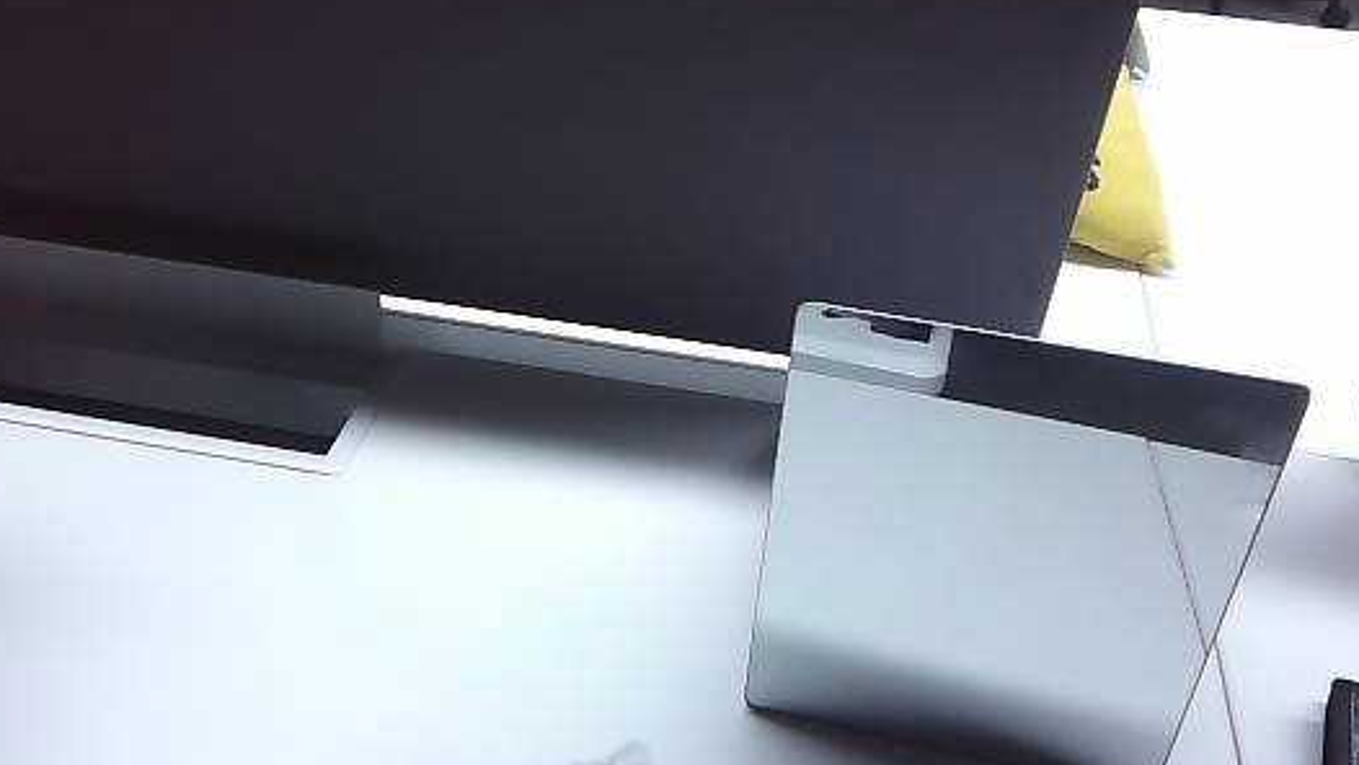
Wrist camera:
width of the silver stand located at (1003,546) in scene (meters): 0.199
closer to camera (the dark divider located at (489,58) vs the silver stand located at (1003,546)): silver stand
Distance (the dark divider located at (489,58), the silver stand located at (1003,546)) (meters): 0.398
